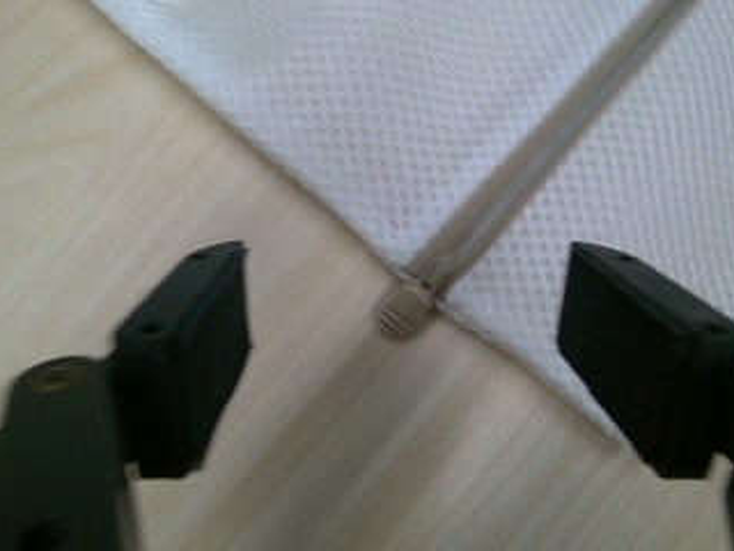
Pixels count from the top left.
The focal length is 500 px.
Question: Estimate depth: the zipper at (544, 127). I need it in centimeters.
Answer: Approx. 15.9 centimeters

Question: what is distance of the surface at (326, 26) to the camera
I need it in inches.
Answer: Approx. 6.4 inches

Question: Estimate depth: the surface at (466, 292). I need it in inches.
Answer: Approx. 5.9 inches

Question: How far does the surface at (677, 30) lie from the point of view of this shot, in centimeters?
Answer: Approx. 16.6 centimeters

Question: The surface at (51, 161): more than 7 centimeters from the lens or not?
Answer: Yes

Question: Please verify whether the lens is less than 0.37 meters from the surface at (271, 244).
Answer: Yes

